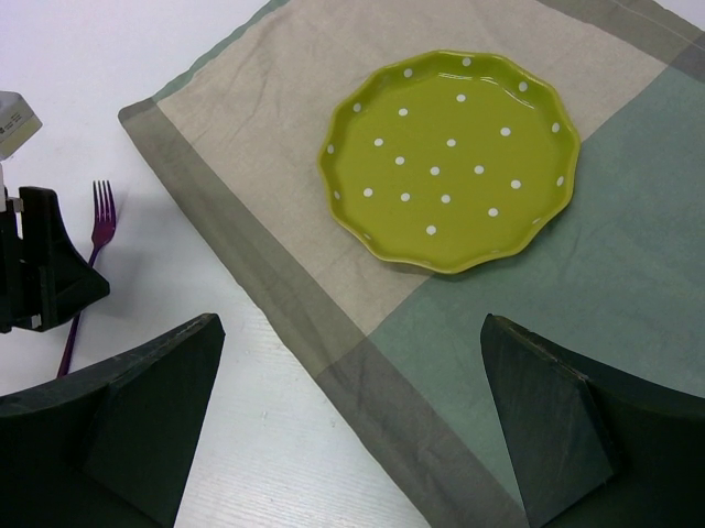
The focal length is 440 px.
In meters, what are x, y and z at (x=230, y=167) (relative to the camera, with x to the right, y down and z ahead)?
(-0.105, -0.084, 0.387)

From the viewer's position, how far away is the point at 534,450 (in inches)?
4.07

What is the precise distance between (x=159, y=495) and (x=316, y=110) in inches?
13.55

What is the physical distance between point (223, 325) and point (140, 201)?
0.500ft

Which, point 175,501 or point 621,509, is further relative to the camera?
point 175,501

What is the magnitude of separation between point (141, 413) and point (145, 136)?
0.385 m

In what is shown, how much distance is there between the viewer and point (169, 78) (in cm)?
44.3

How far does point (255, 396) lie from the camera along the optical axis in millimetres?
324

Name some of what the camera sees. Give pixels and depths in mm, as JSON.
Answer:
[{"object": "beige-and-green placemat", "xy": [253, 131], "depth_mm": 394}, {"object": "yellow-green dotted plate", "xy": [448, 160], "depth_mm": 343}, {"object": "white desk", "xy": [275, 441], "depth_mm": 310}, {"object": "fork", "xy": [101, 215], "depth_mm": 405}]

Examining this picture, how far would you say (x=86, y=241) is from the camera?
0.402 meters

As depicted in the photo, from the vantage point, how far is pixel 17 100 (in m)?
0.266

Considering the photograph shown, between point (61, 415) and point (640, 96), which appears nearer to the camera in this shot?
point (61, 415)

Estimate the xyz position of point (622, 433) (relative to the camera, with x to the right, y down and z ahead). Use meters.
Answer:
(0.044, 0.028, 0.069)

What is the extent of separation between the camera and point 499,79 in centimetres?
35.2

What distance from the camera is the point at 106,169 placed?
424 millimetres

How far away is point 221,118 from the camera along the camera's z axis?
406 mm

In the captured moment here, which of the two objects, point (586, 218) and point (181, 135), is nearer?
point (586, 218)

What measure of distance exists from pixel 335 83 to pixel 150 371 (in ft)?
1.155
